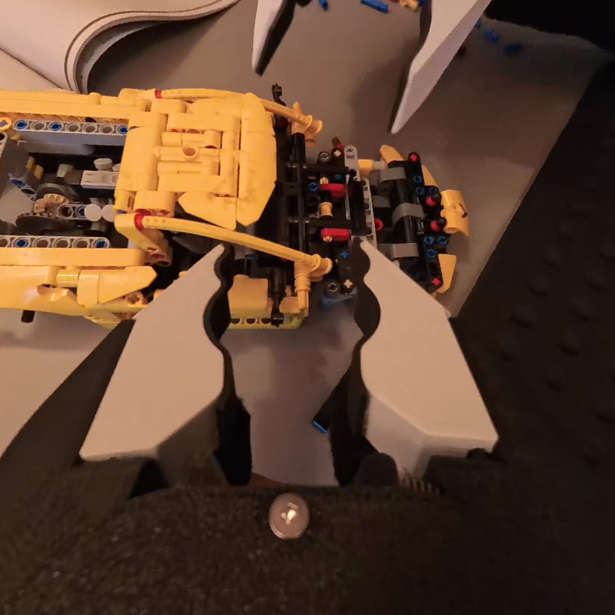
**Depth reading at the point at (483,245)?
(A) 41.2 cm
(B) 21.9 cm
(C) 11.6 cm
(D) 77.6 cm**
B

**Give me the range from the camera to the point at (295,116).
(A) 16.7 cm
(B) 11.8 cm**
A

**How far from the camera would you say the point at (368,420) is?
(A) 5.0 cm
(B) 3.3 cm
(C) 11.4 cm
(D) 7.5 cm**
D

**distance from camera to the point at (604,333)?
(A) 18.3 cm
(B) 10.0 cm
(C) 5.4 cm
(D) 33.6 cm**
A

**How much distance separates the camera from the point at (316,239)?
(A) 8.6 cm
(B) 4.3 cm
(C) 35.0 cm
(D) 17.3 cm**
D

